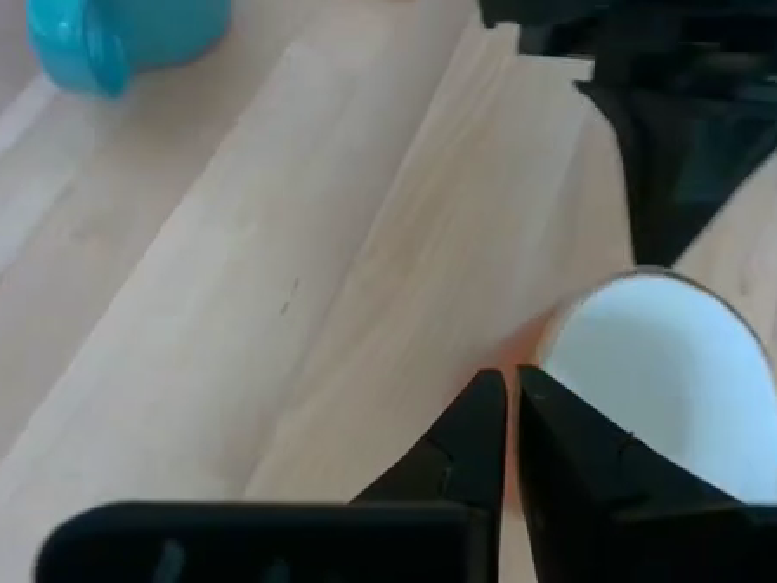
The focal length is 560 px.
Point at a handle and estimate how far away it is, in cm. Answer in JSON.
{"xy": [78, 44], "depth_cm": 23.7}
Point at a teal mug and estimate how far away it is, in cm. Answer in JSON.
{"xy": [113, 28], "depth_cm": 25.7}
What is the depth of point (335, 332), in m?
0.266
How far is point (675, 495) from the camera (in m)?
0.061
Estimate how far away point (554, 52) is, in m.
0.246
